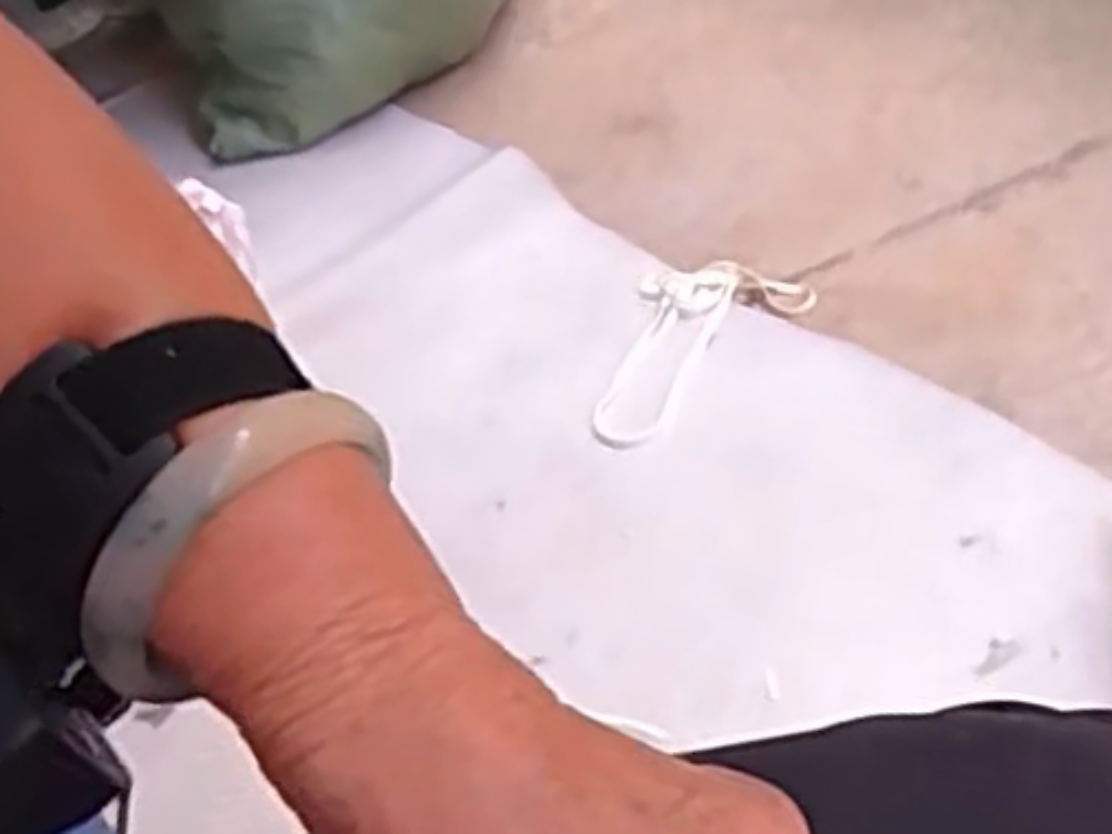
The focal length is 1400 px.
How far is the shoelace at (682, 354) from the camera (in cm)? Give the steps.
Endpoints: (601, 445), (799, 281)
Real size ≈ 21.0 cm
Apparent size = √((799 − 601)² + (445 − 281)²) = 257 px
Depth = focal length × real size / apparent size = 1400 × 21.0 / 257 = 114.4 cm
